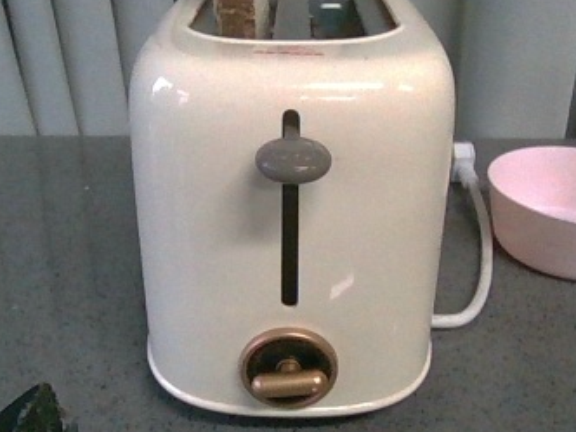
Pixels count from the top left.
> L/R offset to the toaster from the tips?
left: 0.6 cm
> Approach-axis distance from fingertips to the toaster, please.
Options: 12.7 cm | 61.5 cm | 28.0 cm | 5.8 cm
12.7 cm
